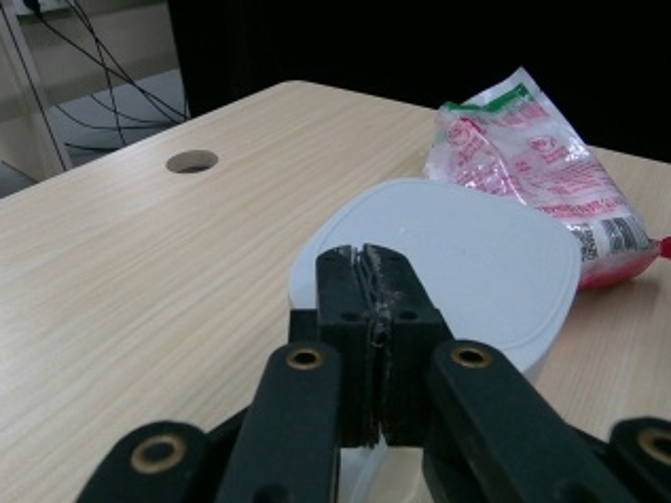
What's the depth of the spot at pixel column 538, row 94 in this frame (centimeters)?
Roughly 36.6 centimeters
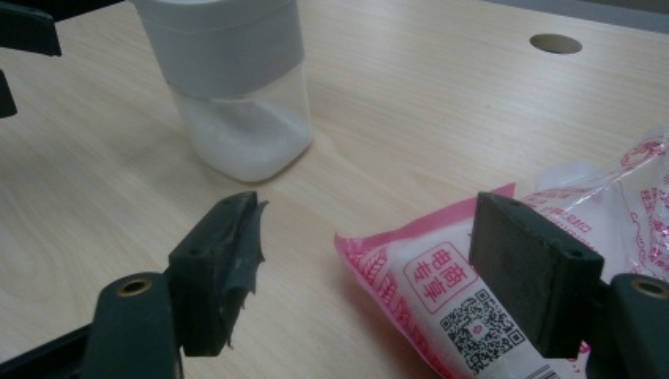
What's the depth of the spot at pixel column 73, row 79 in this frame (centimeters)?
Roughly 34.5 centimeters
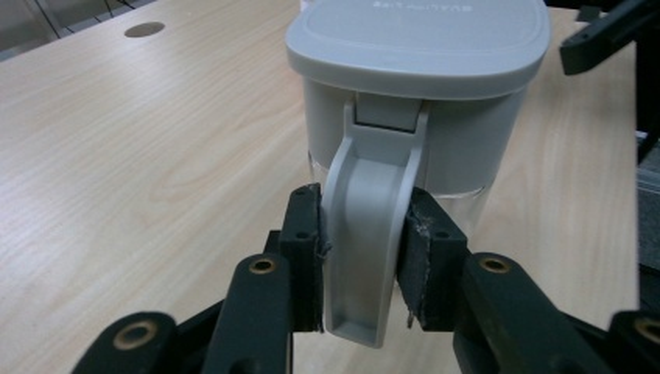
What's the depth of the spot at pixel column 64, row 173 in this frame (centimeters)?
Roughly 23.7 centimeters
